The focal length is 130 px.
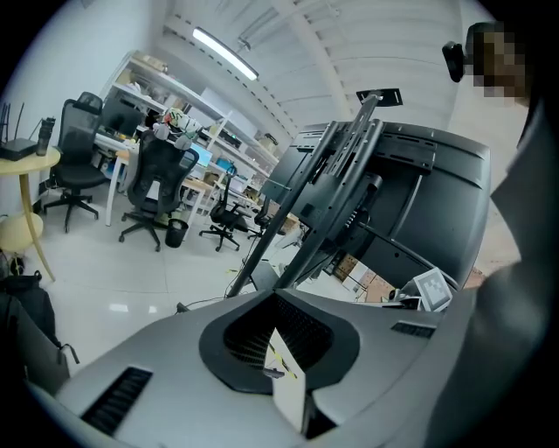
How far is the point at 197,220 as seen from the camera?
2.201 metres

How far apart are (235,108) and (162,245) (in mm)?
3266

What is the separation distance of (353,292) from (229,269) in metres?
3.351

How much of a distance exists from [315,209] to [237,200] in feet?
7.028

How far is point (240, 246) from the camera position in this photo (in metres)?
2.328

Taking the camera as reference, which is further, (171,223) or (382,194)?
(171,223)

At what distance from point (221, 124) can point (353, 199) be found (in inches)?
97.18

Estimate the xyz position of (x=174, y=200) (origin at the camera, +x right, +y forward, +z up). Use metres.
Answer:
(-0.976, 1.060, 0.200)

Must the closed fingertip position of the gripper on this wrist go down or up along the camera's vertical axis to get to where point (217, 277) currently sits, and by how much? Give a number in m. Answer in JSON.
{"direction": "down", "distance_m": 0.566}

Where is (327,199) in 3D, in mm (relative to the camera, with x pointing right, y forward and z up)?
(213, 537, 93)

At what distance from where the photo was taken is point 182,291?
0.897m

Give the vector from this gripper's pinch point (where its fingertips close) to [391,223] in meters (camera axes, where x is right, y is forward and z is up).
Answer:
(0.376, 0.251, 0.048)

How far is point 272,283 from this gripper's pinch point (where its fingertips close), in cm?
64.8

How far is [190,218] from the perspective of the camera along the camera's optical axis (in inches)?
55.16

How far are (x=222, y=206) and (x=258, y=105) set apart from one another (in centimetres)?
272.0

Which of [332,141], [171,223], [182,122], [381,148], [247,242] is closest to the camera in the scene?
[381,148]

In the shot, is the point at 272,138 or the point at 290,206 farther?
the point at 272,138

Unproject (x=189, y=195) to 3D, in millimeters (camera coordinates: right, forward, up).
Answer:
(-1676, 2249, 507)

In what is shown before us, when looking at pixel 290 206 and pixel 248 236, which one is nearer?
pixel 290 206

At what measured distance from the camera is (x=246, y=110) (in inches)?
99.62

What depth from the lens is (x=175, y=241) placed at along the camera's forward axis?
4.142 feet

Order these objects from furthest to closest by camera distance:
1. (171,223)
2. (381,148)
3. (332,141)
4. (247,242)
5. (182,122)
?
(247,242)
(171,223)
(182,122)
(332,141)
(381,148)

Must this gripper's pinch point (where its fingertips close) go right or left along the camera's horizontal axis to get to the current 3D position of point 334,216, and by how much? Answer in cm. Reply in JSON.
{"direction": "right", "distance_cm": 17.5}

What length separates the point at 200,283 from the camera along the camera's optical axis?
111.2cm

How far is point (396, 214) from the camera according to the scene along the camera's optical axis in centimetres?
35.8

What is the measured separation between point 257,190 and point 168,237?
227.0 cm

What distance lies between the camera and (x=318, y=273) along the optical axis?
264.8 cm
